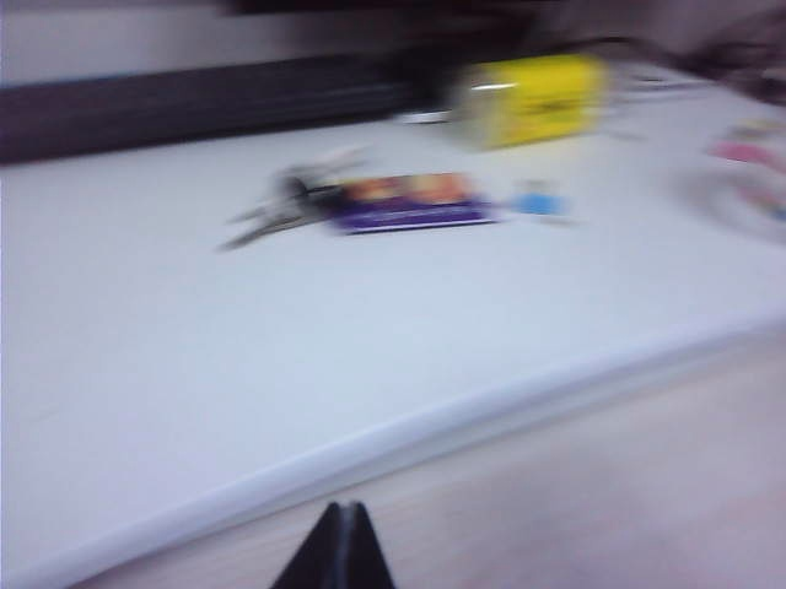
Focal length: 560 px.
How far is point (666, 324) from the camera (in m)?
0.27
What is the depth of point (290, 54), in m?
0.55
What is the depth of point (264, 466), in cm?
20.1
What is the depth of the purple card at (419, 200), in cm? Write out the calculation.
True size ≈ 8.6 cm
Edge pixels: (346, 207), (475, 196)
Size in pixels = sqrt((475 - 346)^2 + (207 - 196)^2) = 129 px
Depth = focal length * true size / size in pixels = 560 * 8.6 / 129 = 37.3 cm
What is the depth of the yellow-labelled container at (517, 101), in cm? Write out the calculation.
True size ≈ 6.1 cm
Edge pixels: (527, 58), (537, 139)
Size in pixels = sqrt((537 - 527)^2 + (139 - 58)^2) = 82 px
Depth = focal length * true size / size in pixels = 560 * 6.1 / 82 = 41.7 cm
